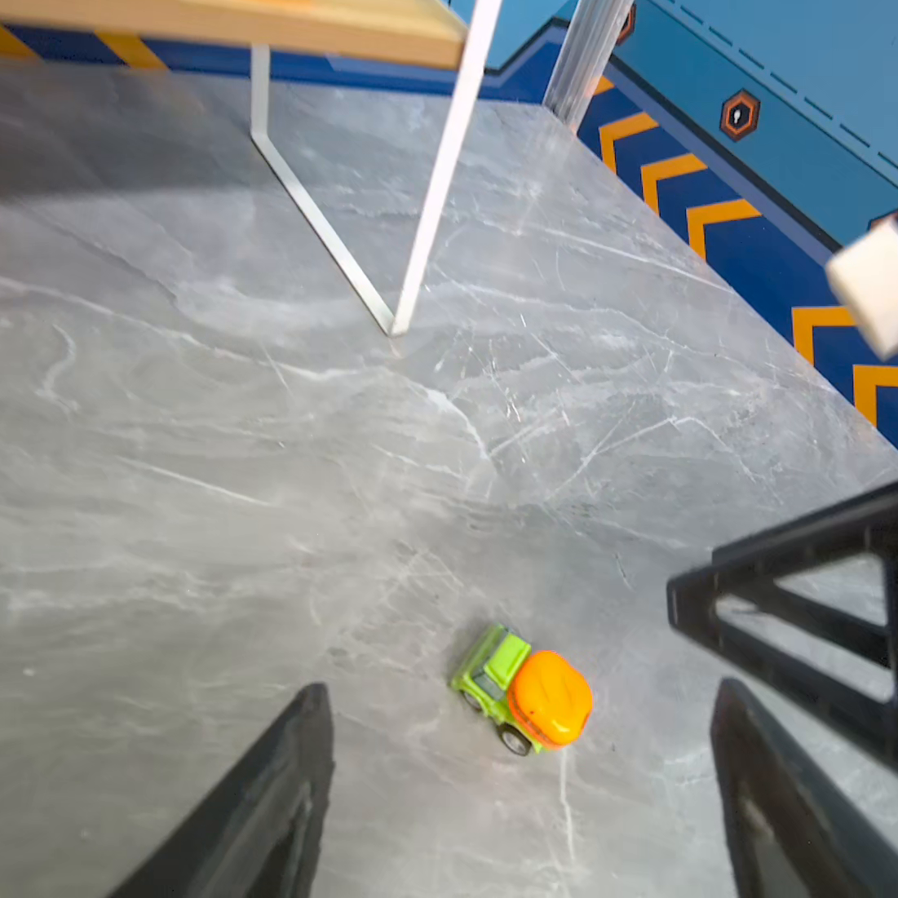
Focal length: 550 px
Q: In the direction the gripper is pointing, how far off is the truck at (525, 692)?
Options: 7.5cm | 11.3cm
A: 7.5cm
